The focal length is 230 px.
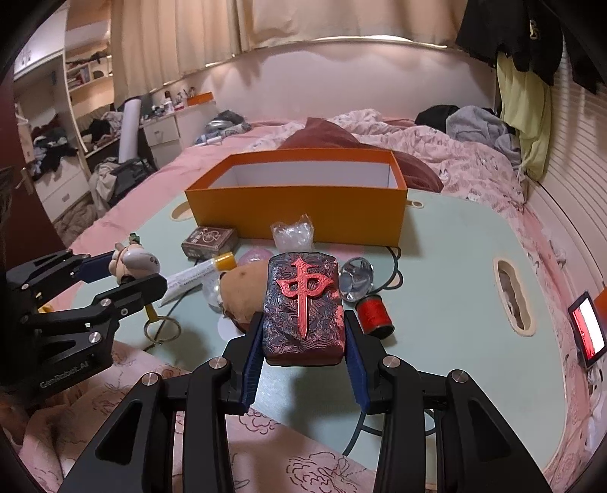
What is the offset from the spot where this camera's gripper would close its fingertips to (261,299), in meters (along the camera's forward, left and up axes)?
(0.032, 0.031, 0.007)

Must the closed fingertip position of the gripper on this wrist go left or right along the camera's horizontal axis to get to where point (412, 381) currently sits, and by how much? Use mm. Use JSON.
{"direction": "right", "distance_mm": 35}

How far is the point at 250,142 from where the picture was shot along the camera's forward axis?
1172 millimetres

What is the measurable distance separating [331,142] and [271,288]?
37.8 cm

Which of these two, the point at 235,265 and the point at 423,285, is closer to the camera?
the point at 423,285

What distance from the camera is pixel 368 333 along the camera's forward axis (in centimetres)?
14.8

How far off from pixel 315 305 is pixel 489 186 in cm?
74.0

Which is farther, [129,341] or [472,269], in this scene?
[472,269]

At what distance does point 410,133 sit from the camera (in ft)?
2.600

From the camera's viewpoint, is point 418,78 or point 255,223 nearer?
point 255,223

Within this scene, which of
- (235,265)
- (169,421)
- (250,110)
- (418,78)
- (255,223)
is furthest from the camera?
(250,110)

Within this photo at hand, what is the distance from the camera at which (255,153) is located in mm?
315

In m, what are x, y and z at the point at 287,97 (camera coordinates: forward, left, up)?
(1.229, 0.104, 1.019)

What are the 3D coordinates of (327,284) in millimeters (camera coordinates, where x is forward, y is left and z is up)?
(113, -11, -13)

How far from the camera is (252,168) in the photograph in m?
0.331

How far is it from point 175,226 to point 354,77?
1.304 metres

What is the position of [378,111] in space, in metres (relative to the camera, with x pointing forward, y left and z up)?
(1.118, -0.438, 0.854)

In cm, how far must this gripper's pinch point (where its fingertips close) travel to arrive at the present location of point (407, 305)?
9.9

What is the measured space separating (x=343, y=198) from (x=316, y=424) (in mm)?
183

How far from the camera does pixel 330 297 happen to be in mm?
110

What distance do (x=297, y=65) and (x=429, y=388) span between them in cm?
156.0

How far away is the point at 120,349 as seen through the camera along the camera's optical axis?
0.147 metres

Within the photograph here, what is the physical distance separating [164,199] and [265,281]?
82.1 centimetres

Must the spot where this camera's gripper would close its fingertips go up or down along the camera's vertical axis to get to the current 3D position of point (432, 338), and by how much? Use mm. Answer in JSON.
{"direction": "down", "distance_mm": 26}

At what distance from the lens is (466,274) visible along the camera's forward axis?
19.5cm

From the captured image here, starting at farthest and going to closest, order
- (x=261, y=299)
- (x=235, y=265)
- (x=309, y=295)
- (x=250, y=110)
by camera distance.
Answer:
(x=250, y=110)
(x=235, y=265)
(x=261, y=299)
(x=309, y=295)

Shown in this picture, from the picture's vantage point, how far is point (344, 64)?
978mm
